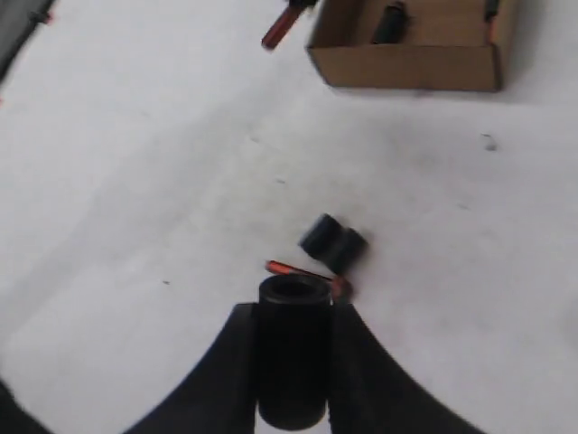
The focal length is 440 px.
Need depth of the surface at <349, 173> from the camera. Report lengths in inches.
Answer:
12.5in
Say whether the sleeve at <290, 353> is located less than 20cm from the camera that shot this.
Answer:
Yes
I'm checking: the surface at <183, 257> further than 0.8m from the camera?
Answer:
No
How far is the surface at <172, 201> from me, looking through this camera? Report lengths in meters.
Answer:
0.349m
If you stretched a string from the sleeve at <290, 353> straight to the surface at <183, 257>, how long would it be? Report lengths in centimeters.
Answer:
24.4cm
